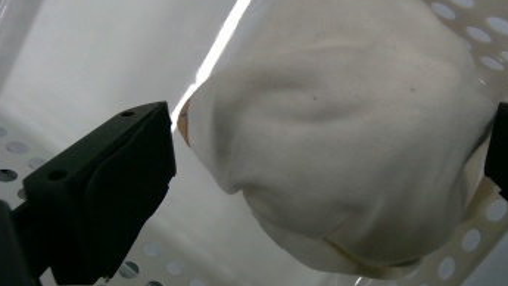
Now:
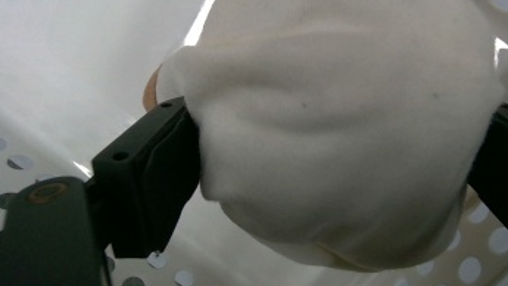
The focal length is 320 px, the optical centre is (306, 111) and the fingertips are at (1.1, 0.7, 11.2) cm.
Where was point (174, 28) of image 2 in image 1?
[190, 63]
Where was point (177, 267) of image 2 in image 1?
[191, 275]
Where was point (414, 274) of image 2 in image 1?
[403, 278]
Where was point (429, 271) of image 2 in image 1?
[414, 274]
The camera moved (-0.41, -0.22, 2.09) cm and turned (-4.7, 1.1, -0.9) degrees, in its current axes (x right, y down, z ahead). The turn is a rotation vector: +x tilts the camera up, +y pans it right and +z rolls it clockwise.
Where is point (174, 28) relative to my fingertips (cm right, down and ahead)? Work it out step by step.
In image 1: (190, 63)
Lens distortion: small
Corrected for the turn = (190, 63) rotated by (4.7, -1.1, 0.9) degrees = (182, 33)
Shift in x = 182 - 174 = 8 px, too small to triangulate
Estimated depth ~ 13.1 cm
Right of the camera = (x - centre x) * depth / focal length = (174 - 306) * 13.1 / 320 = -5.4 cm
Down from the camera = (y - centre y) * depth / focal length = (28 - 111) * 13.1 / 320 = -3.4 cm
Offset = (right, down, depth) - fingertips = (-5.4, -3.4, 13.1) - (1.1, 0.7, 11.2) = (-6.5, -4.1, 1.9) cm
Between the fingers? no
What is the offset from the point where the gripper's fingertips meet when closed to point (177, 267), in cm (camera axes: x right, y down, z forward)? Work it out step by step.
In image 1: (191, 275)
Lens distortion: small
Corrected for the turn = (191, 275) rotated by (4.7, -1.1, 0.9) degrees = (186, 242)
Shift in y = 242 - 267 = -25 px
Pixels from centre = 242 - 111 = 131 px
Depth = (focal length * move down - pixels from centre * move ahead) / shift = (320 * (-0.22) - 131 * 2.09) / (-25) = (-70.4 - 273.79) / (-25) = -344.19 / (-25) = 13.8 cm
Right of the camera = (x - centre x) * depth / focal length = (177 - 306) * 13.8 / 320 = -5.6 cm
Down from the camera = (y - centre y) * depth / focal length = (267 - 111) * 13.8 / 320 = 6.7 cm
Offset = (right, down, depth) - fingertips = (-5.6, 6.7, 13.8) - (1.1, 0.7, 11.2) = (-6.7, 6.0, 2.6) cm
Between the fingers? no
